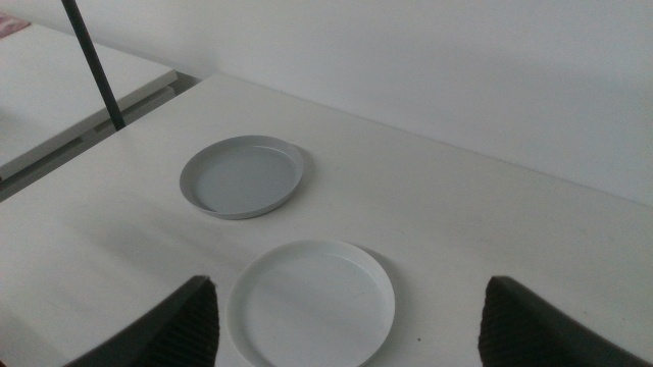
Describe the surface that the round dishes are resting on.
A plain, whitish tabletop
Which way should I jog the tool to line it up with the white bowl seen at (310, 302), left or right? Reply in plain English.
Relative to the gripper, the white bowl seen at (310, 302) is on the left.
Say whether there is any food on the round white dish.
No, it is empty.
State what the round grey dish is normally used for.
It is normally used for holding or serving food.
